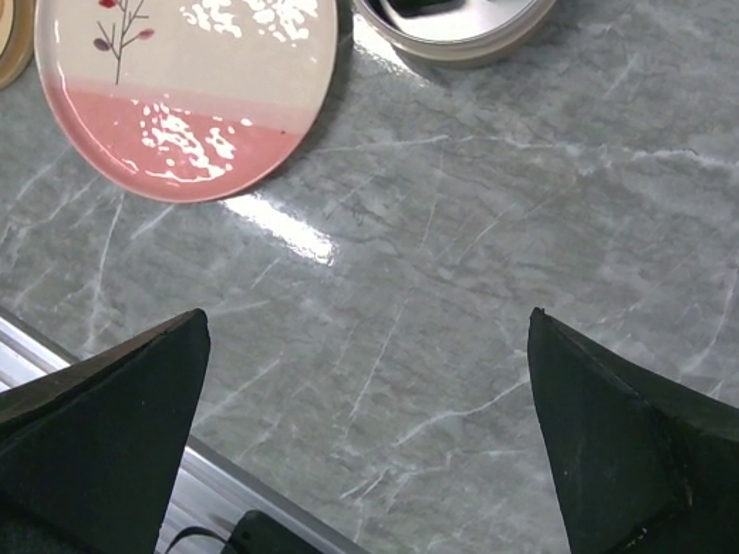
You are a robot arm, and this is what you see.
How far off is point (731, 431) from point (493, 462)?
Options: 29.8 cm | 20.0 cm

29.8 cm

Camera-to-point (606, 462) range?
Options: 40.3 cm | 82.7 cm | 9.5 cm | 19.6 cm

9.5 cm

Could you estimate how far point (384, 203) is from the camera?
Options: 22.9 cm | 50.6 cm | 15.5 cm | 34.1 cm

34.1 cm

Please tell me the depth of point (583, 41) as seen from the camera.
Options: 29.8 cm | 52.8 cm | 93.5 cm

29.8 cm

